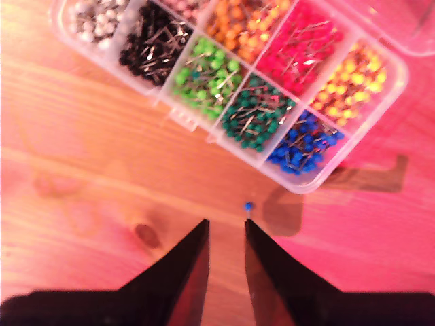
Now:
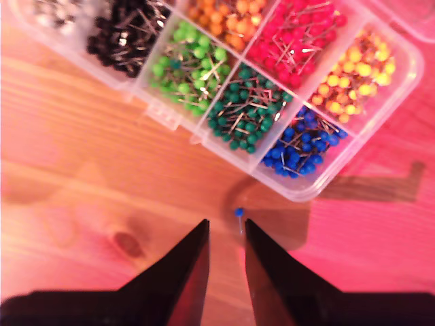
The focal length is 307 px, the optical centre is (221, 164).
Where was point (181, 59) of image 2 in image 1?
[199, 70]
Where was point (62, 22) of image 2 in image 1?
[101, 38]
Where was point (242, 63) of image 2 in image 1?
[252, 73]
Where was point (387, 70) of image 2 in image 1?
[378, 79]
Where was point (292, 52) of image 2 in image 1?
[296, 64]
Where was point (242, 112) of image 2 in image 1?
[252, 115]
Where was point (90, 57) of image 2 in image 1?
[123, 67]
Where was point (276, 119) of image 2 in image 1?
[281, 122]
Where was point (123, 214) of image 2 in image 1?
[144, 208]
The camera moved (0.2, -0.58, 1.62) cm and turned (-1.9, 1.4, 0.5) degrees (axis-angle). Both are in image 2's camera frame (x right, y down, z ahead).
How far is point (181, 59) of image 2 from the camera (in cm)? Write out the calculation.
Same point in image 1: (199, 70)
Lens distortion: small
Without the rotation = (199, 70) rotated by (1.9, -1.4, -0.5) degrees = (190, 59)
Disparity in x = 190 - 181 = 9 px, too small to triangulate
Depth by eye: about 10.8 cm
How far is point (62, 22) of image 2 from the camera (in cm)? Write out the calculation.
Same point in image 1: (101, 38)
Lens distortion: small
Without the rotation = (101, 38) rotated by (1.9, -1.4, -0.5) degrees = (89, 26)
Disparity in x = 89 - 62 = 27 px
Pixels from centre = 89 - 221 = -132 px
Depth = (focal length * move right - pixels from centre * move ahead) / disparity = (307 * 0.2 - (-132) * 1.62) / 27 = (61.4 - (-213.84)) / 27 = 275.24 / 27 = 10.2 cm
